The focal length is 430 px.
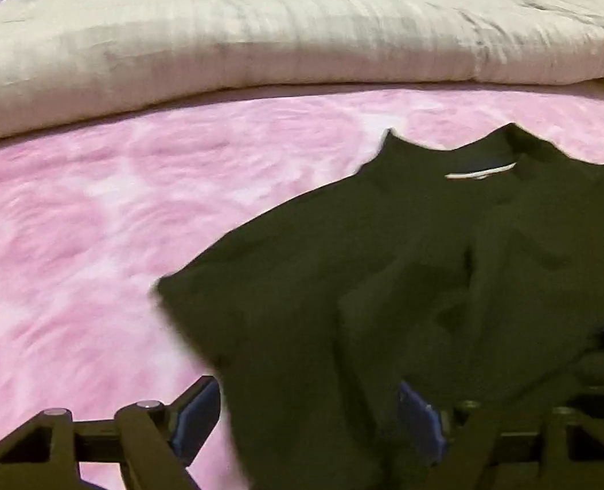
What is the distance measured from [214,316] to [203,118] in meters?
0.243

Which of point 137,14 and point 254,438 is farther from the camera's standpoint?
point 137,14

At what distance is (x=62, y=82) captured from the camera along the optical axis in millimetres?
368

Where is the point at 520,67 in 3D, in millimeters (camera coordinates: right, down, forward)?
(300, -259, 507)

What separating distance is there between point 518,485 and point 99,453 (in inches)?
3.57

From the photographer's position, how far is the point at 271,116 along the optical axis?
0.426 metres

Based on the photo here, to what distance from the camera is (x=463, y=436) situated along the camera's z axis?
81 mm

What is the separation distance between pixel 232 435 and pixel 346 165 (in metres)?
0.259

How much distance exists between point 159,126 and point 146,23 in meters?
0.117

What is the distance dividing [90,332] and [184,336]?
67 millimetres

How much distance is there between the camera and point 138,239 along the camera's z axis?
305mm

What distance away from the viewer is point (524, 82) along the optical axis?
53.8 cm

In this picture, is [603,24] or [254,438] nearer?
[254,438]

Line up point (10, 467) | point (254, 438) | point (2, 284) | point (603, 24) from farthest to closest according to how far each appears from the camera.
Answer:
point (603, 24)
point (2, 284)
point (254, 438)
point (10, 467)

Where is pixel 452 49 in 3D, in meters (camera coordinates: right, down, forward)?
(0.179, -0.245, 0.462)

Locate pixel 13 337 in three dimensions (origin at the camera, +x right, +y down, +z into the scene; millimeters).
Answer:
(-201, 57, 242)

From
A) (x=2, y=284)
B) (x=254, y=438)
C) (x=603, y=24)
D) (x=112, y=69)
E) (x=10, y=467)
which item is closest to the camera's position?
(x=10, y=467)

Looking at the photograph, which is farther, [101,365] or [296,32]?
[296,32]

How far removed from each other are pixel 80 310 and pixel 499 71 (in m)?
0.556

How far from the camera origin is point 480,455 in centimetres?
7.2

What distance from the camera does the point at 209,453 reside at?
0.191 metres

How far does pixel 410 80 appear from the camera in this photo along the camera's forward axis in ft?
1.599

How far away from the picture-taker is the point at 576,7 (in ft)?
1.841
